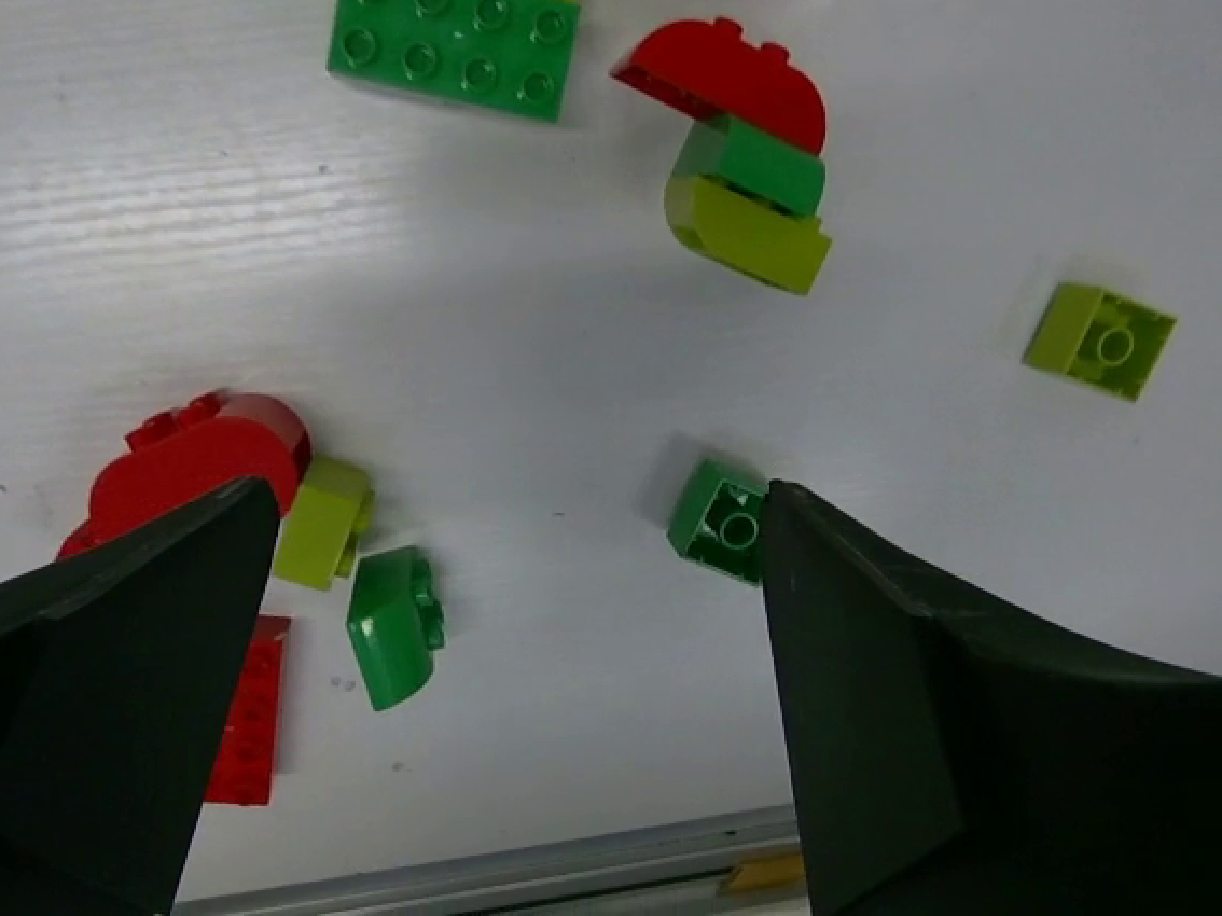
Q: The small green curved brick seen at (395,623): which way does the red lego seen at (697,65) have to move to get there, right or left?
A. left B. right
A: A. left
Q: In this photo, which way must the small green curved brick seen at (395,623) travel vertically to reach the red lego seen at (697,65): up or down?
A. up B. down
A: A. up
